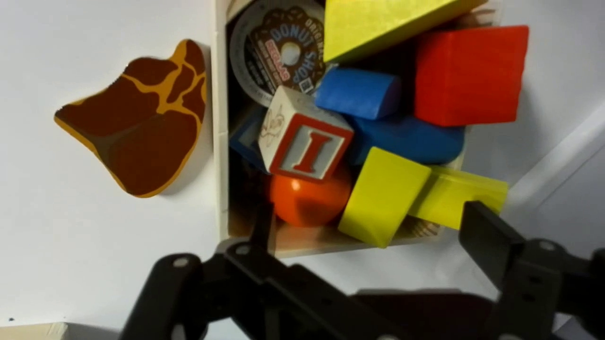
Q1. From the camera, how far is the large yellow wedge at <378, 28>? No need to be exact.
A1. Somewhere near 14 centimeters.

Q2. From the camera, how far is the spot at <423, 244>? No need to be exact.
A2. Somewhere near 29 centimeters.

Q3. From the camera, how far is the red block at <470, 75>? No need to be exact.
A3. Somewhere near 15 centimeters.

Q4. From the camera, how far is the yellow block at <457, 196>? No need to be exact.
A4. Somewhere near 17 centimeters.

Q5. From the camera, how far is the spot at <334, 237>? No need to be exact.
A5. Somewhere near 19 centimeters.

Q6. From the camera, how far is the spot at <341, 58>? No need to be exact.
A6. Somewhere near 15 centimeters.

